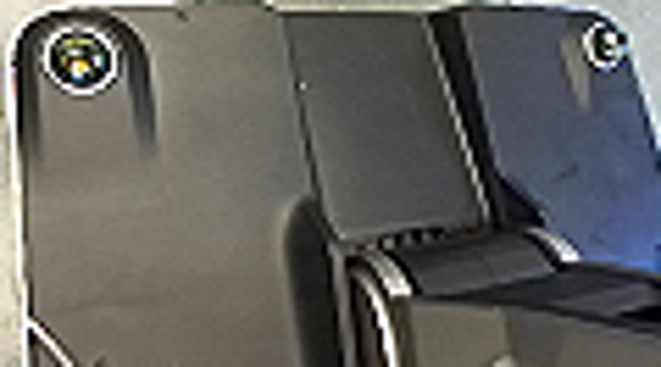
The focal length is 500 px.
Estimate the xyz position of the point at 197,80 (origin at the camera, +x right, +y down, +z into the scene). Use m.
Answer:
(-0.113, -0.088, 0.432)

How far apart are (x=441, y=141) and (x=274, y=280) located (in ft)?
0.780

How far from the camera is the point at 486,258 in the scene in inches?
15.05

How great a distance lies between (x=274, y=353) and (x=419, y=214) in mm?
196

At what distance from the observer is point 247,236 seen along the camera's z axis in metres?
0.414

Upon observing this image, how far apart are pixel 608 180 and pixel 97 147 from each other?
0.512 meters

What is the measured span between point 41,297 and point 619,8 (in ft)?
3.640

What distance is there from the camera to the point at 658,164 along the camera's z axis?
1.898ft

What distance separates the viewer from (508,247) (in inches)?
15.64

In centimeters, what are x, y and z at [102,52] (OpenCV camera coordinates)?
(-18.0, -10.3, 40.2)

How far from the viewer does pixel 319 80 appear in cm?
51.0

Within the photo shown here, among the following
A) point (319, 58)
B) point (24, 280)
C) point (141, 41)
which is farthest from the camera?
point (319, 58)

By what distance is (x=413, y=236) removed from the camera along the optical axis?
489 mm

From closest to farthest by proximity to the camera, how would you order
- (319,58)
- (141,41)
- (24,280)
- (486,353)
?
(486,353), (24,280), (141,41), (319,58)

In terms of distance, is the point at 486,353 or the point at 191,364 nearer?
the point at 486,353

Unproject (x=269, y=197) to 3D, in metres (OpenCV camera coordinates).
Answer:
(-0.051, 0.012, 0.425)

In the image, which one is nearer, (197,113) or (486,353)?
(486,353)

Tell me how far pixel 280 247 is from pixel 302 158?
80 millimetres

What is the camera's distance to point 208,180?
417mm

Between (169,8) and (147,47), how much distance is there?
0.043m

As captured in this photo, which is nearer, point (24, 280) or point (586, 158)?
point (24, 280)

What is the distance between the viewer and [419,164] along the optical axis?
1.694 feet

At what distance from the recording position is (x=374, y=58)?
21.33 inches
